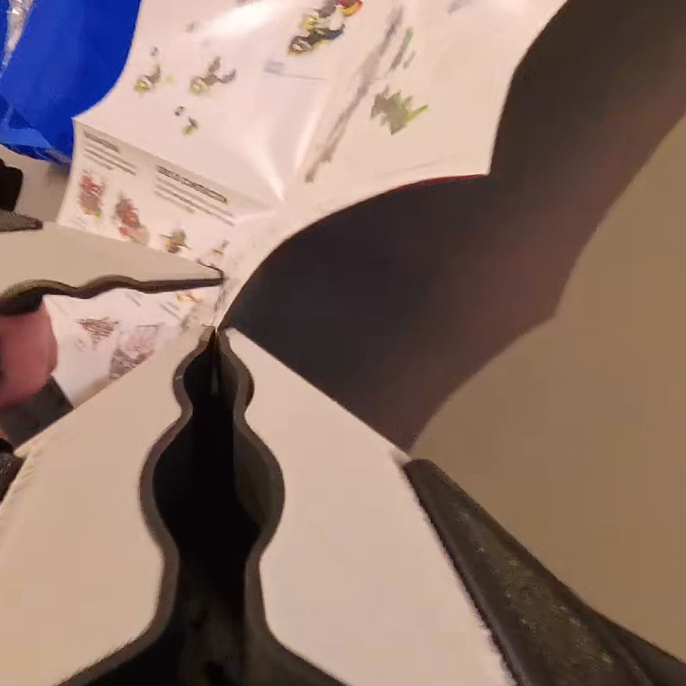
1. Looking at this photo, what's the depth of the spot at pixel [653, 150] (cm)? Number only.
21.3
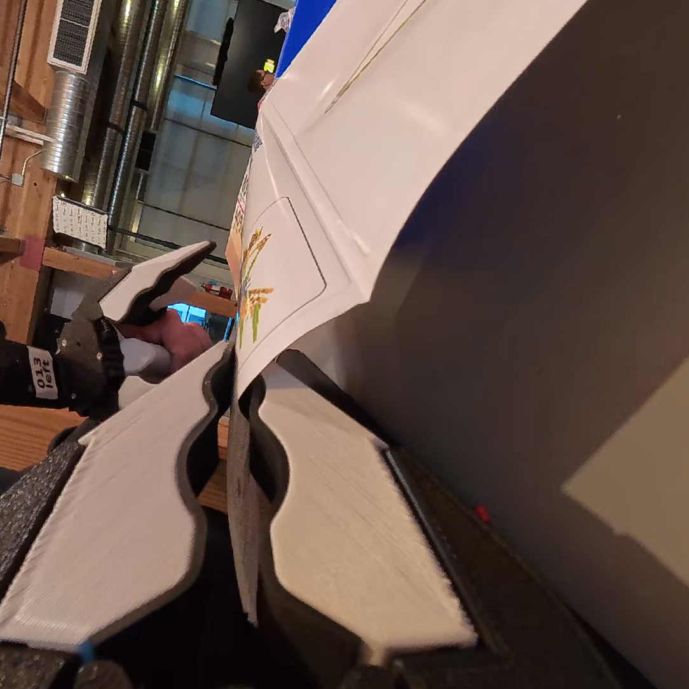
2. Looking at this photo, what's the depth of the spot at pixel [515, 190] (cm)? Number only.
23.2
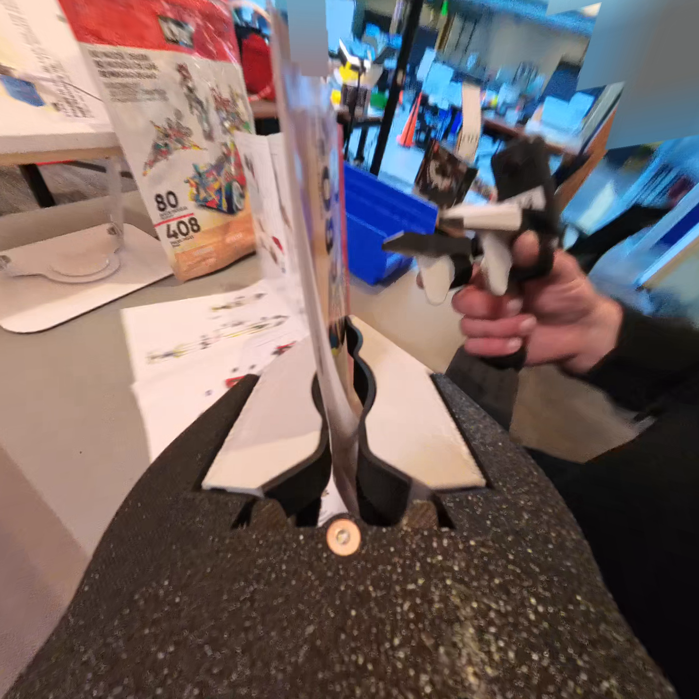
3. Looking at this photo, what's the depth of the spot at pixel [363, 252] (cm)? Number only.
50.1
